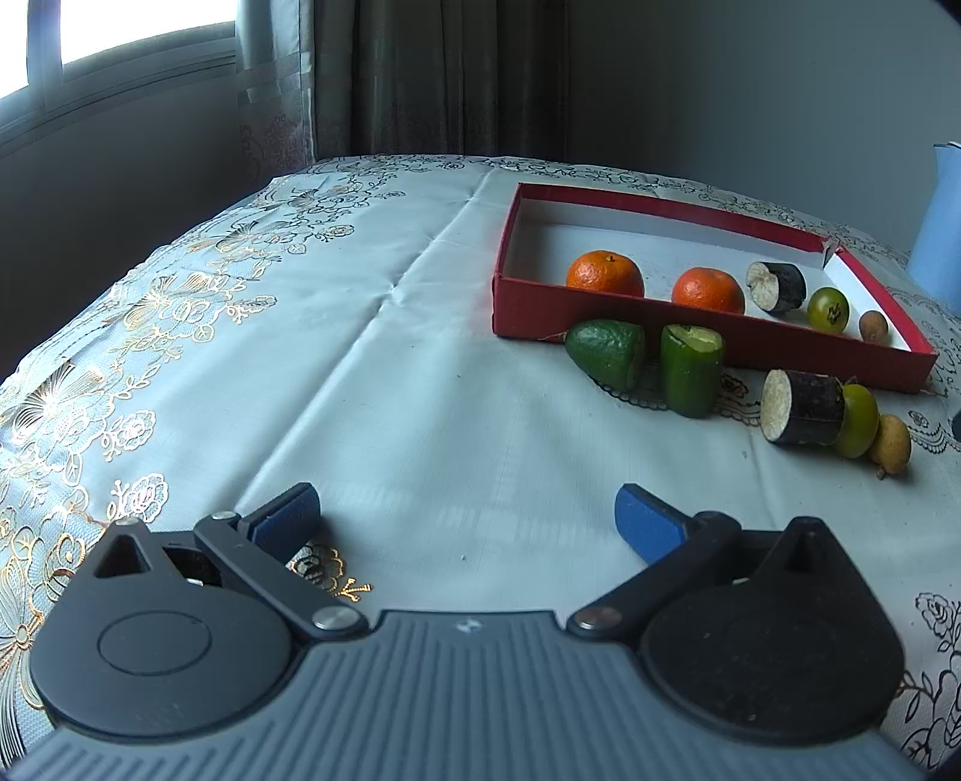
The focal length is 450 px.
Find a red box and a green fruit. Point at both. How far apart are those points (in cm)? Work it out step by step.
Red box: pixel (552, 223), depth ≈ 35.8 cm
Green fruit: pixel (605, 351), depth ≈ 19.3 cm
Offset across the image ≈ 12.0 cm
Depth offset = 35.8 - 19.3 = 16.5 cm
Total distance = √(offset across the image² + depth offset²) = √(12.0² + 16.5²) = 20.4 cm
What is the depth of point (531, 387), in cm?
20.3
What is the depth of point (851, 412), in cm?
15.0
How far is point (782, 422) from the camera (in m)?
0.161
